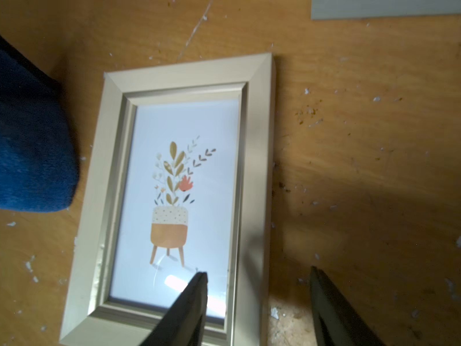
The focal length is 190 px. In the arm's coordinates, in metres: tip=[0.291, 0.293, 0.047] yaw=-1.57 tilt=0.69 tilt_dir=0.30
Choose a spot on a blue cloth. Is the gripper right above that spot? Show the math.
Blue cloth: pixel (26, 168)
Where the gripper would land: (259, 271)
Error right in the picture ≈ -0.176 m
Error up in the picture ≈ 0.060 m
Picture right, in the arm's axes = (cos(yaw), sin(yaw)) = (cos(-1.57), sin(-1.57)) = (0.001, -1.000)
Picture up, in the arm's axes = (-sin(yaw), cos(yaw)) = (1.000, 0.001)
Move = error right × picture right + error up × picture up = -0.176 × (0.001, -1.000) + 0.060 × (1.000, 0.001) = (0.060, 0.176) m
Goal = tip + move = (0.291, 0.293) + (0.060, 0.176) = (0.351, 0.469) m
Distance to move = √(0.060² + 0.176²) = 0.186 m
Lined up (within 0.02 m)? 0.186 ≥ 0.02, so no
